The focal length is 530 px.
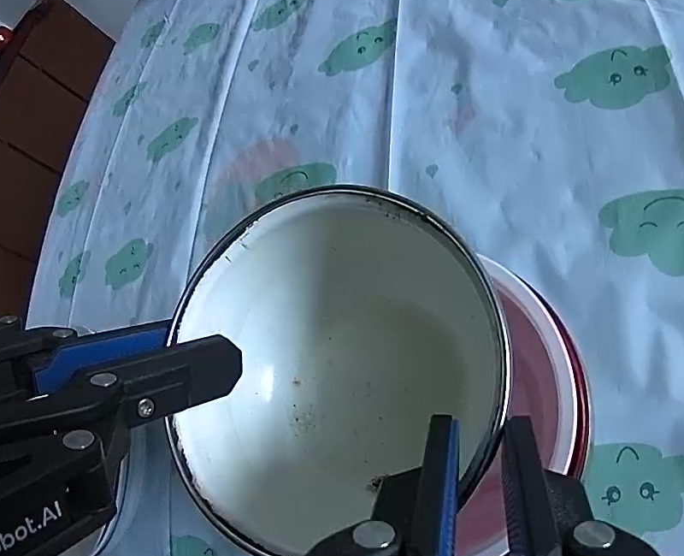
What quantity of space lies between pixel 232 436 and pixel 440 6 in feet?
1.032

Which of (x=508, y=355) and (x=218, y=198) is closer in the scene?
(x=508, y=355)

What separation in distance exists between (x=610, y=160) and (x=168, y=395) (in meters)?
0.222

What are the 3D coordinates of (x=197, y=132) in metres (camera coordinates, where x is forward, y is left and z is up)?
(0.440, 0.131, 0.126)

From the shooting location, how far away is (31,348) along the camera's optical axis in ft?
0.474

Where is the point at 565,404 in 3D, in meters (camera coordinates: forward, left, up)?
(0.143, -0.066, -0.038)

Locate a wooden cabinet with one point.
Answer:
(5, 152)

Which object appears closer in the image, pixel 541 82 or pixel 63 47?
pixel 541 82

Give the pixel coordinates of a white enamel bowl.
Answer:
[345,356]

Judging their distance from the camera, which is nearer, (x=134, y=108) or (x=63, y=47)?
(x=134, y=108)

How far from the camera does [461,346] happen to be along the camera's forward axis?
0.143 metres

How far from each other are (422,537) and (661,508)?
0.499 ft

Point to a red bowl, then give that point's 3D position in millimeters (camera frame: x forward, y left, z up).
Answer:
(539, 381), at (149, -59, -32)

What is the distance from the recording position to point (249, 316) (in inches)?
7.00

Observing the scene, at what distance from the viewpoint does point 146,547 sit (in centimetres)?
31.6

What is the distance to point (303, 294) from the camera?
0.590 ft

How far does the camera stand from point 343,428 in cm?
17.6

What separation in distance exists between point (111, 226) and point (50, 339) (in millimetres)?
357

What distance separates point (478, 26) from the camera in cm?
31.0

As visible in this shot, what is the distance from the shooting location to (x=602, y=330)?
0.205 metres
